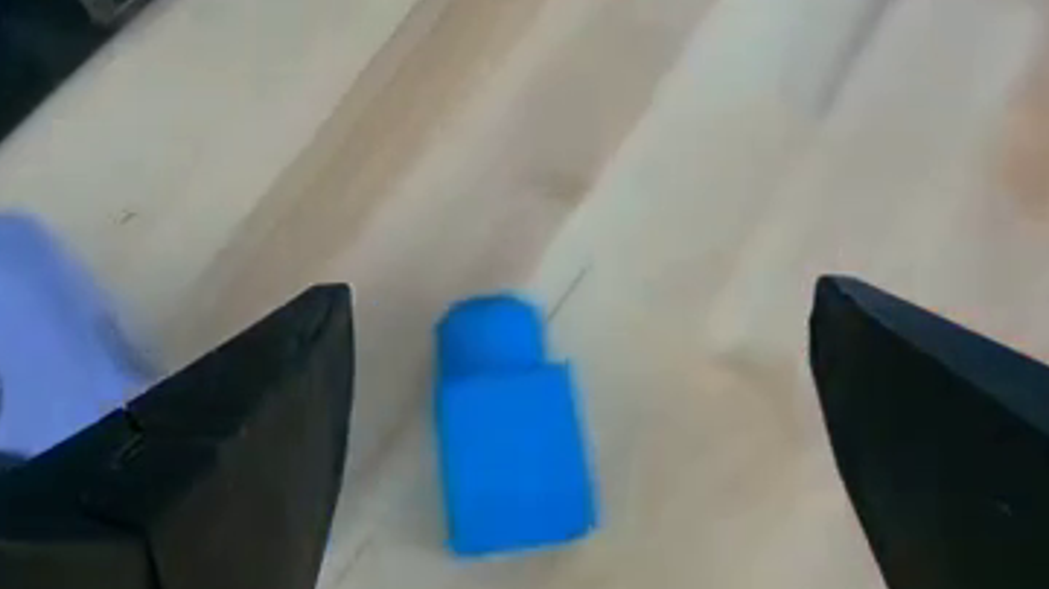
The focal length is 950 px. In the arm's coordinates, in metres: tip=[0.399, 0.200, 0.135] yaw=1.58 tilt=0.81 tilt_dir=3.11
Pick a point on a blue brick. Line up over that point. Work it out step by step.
Blue brick: at (517, 427)
Where the gripper would land: (543, 480)
Offset right in the image ≈ -0.006 m
Offset up in the image ≈ 0.012 m
Image right, in the arm's axes = (cos(yaw), sin(yaw)) = (cos(1.58), sin(1.58)) = (-0.009, 1.000)
Image up, in the arm's axes = (-sin(yaw), cos(yaw)) = (-1.000, -0.009)
Move = offset right × image right + offset up × image up = -0.006 × (-0.009, 1.000) + 0.012 × (-1.000, -0.009) = (-0.012, -0.006) m
Target = tip + move = (0.399, 0.200) + (-0.012, -0.006) = (0.387, 0.194) m
Distance to move = √((-0.012)² + (-0.006)²) = 0.013 m
Already lined up (within 0.02 m)? 0.013 < 0.02, so yes
